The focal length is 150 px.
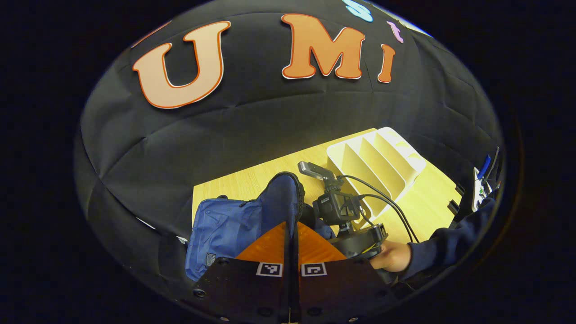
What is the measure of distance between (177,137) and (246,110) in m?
0.28

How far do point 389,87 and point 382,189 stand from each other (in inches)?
29.24

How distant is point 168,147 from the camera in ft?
1.34

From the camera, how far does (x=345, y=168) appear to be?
50.3 centimetres

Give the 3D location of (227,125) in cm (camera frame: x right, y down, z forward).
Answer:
(-20.6, -16.4, 45.8)

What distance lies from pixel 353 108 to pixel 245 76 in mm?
533

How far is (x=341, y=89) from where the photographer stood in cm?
49.6

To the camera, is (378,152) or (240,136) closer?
(378,152)

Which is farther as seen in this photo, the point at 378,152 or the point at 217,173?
the point at 217,173

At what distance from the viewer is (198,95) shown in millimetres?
329

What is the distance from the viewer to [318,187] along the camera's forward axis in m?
0.53

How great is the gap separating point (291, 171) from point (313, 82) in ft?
1.38

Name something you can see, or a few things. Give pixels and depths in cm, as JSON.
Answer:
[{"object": "schoolbag", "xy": [225, 225], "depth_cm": 33.3}]

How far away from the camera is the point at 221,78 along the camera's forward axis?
0.31 m

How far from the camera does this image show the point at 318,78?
1.382ft

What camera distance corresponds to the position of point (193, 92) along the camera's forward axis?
31.5cm

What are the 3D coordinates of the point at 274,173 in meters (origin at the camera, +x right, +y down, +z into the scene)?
(-0.047, 0.037, 0.619)
